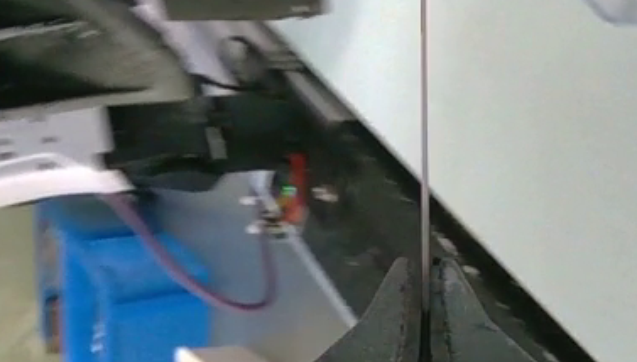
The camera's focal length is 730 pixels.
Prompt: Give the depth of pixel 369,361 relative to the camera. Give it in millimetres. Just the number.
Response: 90

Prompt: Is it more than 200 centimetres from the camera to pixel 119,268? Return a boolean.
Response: false

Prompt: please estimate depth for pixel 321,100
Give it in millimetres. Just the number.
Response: 579

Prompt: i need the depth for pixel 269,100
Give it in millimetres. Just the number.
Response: 602

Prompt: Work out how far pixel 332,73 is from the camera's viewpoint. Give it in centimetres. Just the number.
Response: 56.4

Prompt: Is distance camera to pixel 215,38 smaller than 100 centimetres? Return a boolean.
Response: true

